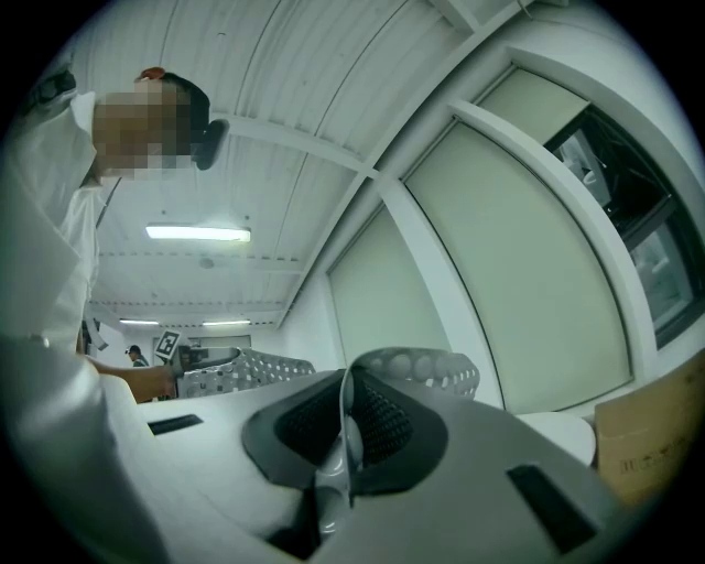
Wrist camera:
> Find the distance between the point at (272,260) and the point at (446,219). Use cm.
It comes to 238.4 centimetres.
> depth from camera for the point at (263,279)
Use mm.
That's 2709 millimetres.
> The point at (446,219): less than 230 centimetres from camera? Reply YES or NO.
YES
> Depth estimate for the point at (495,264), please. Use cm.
The point at (495,264) sits about 88.1 centimetres away.
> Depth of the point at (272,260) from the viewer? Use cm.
Around 243.0 centimetres.
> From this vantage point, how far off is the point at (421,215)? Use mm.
1238 millimetres from the camera.
